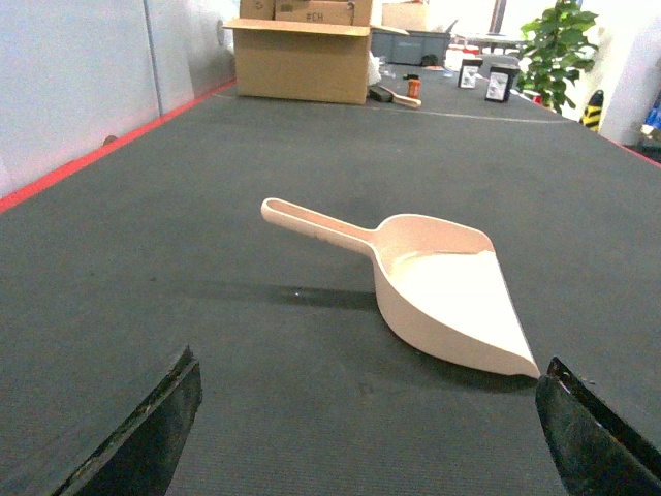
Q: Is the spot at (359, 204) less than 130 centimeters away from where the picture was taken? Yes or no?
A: Yes.
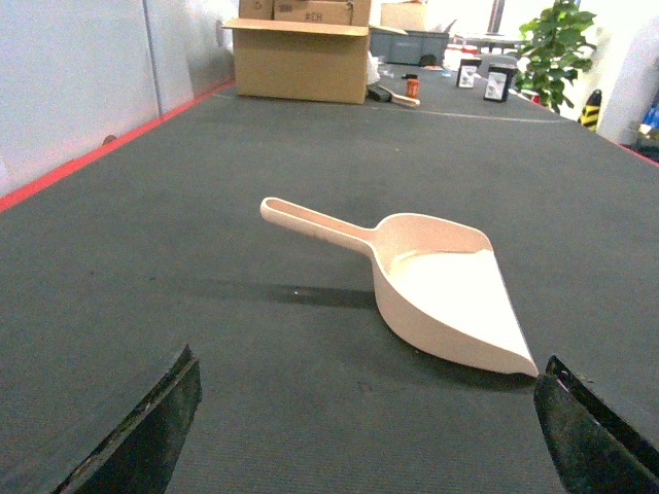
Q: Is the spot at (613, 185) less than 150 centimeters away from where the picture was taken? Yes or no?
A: Yes.
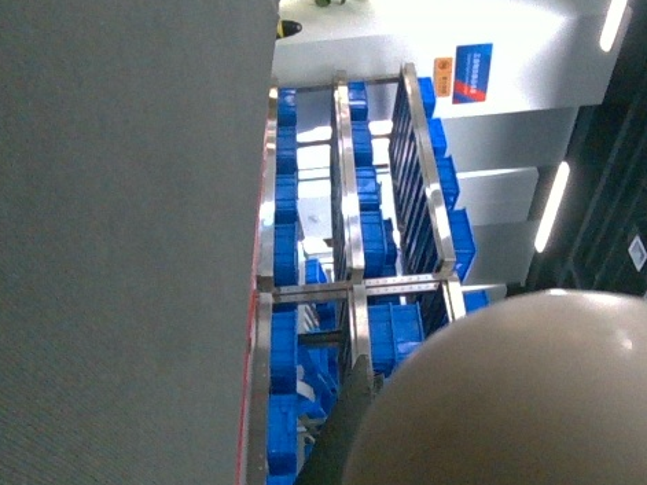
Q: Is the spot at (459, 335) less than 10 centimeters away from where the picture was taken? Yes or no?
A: Yes.
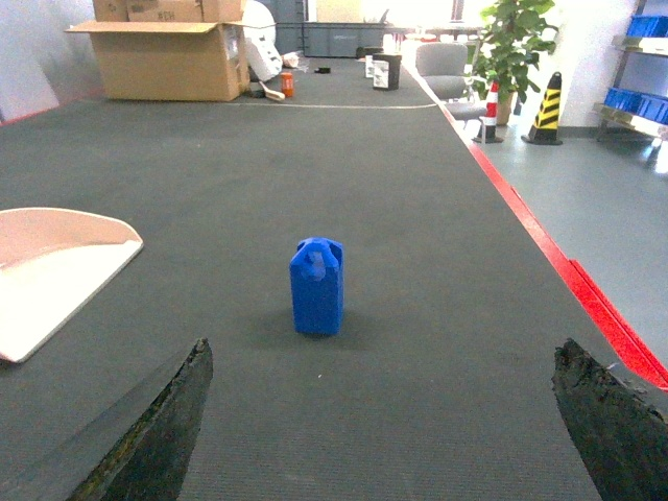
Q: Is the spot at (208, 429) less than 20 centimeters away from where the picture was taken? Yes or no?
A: No.
